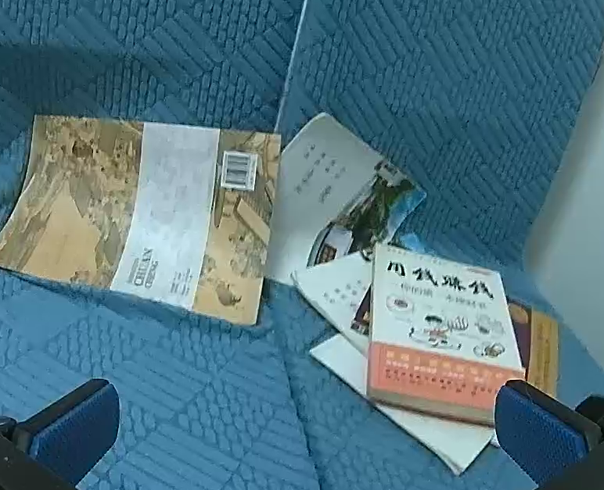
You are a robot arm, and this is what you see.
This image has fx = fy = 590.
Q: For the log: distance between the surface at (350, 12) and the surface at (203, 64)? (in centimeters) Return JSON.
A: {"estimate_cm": 15.3}
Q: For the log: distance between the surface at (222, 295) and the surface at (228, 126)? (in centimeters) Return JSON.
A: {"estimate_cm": 18.2}
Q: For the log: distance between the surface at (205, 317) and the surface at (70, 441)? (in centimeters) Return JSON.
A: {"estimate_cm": 40.0}
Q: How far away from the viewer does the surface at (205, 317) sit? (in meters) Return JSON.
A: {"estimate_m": 0.505}
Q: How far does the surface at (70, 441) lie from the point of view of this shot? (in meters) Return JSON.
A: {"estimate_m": 0.107}
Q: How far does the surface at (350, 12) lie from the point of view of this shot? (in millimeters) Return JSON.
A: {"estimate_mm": 528}
